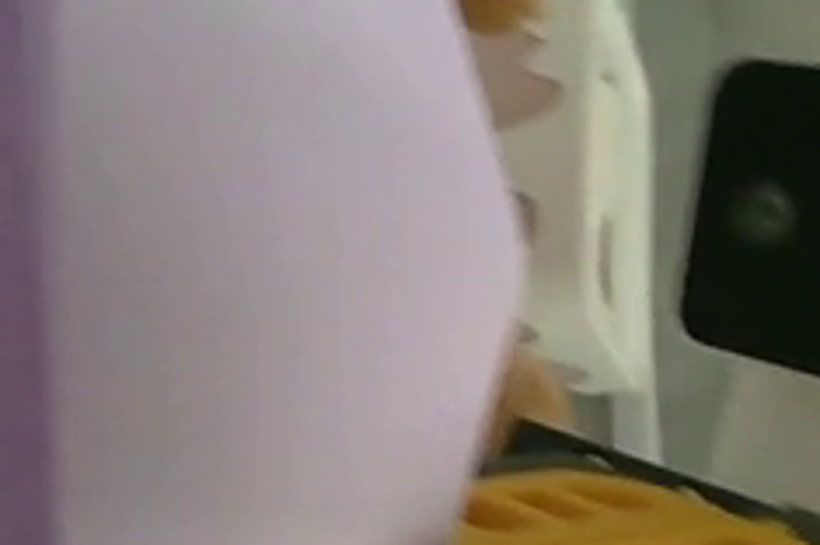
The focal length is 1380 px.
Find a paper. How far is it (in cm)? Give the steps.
Pixel: (280, 200)
Edges: (62, 374), (495, 367)
Apparent size = sqrt((495 - 62)**2 + (374 - 367)**2) = 433 px
Actual size ~ 3.9 cm
Distance from the camera = focal length * actual size / apparent size = 1380 * 3.9 / 433 = 12.4 cm
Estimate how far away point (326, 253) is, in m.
0.116
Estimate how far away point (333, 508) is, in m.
0.122
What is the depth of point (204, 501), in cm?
11.7
